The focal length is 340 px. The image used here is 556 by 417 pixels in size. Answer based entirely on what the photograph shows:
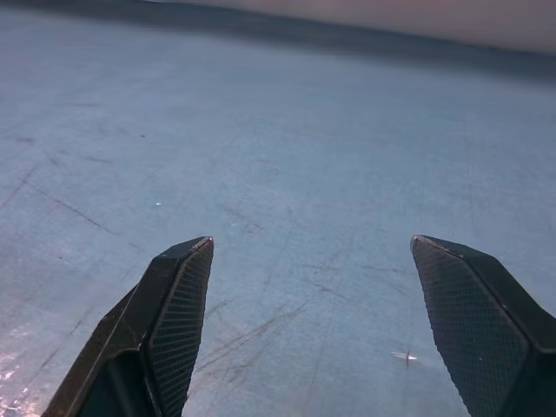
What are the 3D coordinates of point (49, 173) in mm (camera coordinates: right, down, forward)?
(-160, -28, 242)

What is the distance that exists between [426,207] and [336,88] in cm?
17.9

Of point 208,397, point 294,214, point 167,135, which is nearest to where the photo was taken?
point 208,397

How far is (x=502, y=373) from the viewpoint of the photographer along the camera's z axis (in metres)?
0.07

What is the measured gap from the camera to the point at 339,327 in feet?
0.53

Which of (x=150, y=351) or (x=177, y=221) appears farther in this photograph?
(x=177, y=221)

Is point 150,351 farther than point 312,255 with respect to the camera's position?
No

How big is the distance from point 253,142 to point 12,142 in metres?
0.19

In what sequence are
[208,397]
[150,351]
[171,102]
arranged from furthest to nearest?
1. [171,102]
2. [208,397]
3. [150,351]

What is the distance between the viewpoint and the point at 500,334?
6.7cm

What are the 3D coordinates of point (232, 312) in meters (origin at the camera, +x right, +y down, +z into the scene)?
(-0.020, 0.049, 0.166)

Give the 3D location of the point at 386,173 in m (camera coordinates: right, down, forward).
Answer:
(0.081, -0.028, 0.247)

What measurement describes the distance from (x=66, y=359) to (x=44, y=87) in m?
0.30

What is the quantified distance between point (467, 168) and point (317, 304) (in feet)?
0.55

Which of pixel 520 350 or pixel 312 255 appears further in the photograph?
pixel 312 255

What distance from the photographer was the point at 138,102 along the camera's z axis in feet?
1.05

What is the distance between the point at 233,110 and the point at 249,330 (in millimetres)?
213

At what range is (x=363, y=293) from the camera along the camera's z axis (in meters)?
0.17

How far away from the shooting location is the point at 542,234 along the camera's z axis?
20.5cm

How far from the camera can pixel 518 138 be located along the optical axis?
282 mm

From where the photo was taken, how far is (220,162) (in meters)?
0.25

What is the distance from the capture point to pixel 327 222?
0.691ft

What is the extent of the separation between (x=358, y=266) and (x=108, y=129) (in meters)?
0.23
